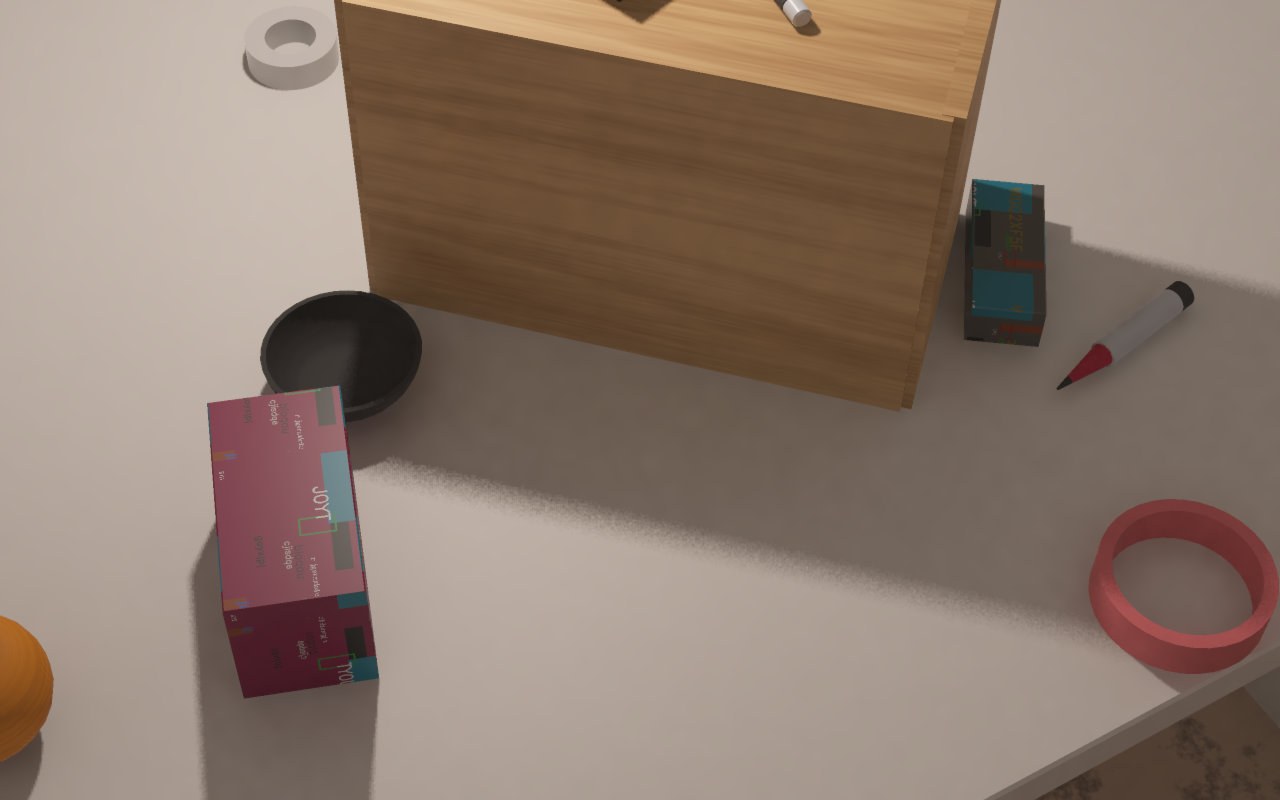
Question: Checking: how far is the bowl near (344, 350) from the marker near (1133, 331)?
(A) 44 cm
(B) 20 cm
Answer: (A)

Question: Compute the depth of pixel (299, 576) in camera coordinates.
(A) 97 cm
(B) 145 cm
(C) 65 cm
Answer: (A)

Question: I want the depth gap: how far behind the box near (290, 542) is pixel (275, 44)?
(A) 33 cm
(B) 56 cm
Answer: (A)

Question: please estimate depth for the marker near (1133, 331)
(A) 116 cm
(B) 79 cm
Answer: (A)

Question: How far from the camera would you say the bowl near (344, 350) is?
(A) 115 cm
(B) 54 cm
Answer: (A)

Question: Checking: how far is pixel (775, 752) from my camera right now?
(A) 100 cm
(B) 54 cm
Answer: (A)

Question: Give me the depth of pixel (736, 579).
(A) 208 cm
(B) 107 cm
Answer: (B)

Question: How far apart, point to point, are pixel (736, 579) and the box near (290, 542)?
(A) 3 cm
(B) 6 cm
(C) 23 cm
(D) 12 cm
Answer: (C)

